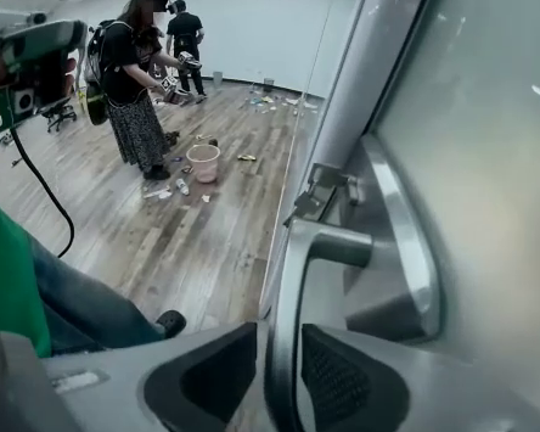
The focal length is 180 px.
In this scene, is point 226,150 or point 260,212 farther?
point 226,150

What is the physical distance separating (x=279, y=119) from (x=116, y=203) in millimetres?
2202

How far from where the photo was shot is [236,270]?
1111 mm

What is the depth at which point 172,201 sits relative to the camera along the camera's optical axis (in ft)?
4.615

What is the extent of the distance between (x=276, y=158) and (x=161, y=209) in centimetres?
116.7

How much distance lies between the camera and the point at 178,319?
2.797ft

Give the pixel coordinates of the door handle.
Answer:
(303, 254)

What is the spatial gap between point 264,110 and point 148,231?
2.349m

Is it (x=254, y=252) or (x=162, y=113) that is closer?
(x=254, y=252)

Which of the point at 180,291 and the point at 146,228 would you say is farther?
the point at 146,228

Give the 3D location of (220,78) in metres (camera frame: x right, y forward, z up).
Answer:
(-1.007, 3.171, 2.734)

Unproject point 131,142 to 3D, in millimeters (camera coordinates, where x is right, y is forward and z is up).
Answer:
(-1163, 1315, 624)

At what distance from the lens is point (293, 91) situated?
10.856ft

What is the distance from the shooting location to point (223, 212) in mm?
1374

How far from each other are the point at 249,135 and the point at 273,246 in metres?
1.432

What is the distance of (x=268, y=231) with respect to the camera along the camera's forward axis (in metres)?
1.299

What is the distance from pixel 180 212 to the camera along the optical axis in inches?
53.10

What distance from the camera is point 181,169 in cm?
163.3
